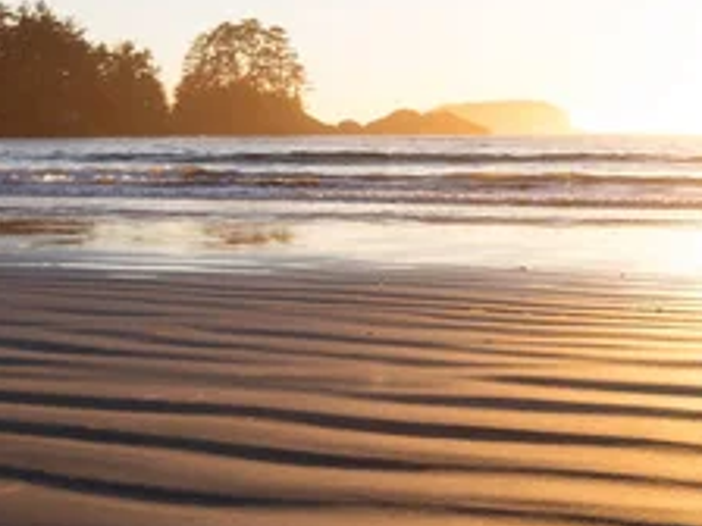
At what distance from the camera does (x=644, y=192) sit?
70.8ft

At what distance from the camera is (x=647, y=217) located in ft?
51.9

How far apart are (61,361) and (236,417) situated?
1304mm

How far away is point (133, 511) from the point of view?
3.20 m

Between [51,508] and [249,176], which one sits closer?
[51,508]

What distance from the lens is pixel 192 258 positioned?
395 inches

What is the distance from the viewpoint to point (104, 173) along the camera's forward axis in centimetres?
2950

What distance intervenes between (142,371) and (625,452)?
199 centimetres

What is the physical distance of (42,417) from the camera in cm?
428

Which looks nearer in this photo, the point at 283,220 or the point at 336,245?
the point at 336,245

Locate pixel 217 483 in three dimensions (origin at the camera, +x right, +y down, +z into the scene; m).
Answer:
(-0.31, 0.51, 3.43)

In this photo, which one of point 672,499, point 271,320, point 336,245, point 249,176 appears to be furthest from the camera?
point 249,176

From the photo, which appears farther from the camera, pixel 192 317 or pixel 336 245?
pixel 336 245

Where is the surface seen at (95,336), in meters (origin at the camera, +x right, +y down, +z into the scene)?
(-1.01, 0.30, 5.98)

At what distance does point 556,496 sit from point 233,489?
2.42ft

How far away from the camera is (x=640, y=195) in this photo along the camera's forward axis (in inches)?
815

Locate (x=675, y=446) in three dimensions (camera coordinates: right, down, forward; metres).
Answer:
(0.84, 0.48, 3.71)

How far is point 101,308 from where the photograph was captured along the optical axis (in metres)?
6.93

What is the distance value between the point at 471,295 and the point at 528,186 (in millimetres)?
16308

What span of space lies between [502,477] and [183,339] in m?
2.64

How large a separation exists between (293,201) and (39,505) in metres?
16.2

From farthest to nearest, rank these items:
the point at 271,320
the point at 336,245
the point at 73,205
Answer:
the point at 73,205 → the point at 336,245 → the point at 271,320

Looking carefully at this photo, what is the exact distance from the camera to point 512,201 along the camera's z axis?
19201mm
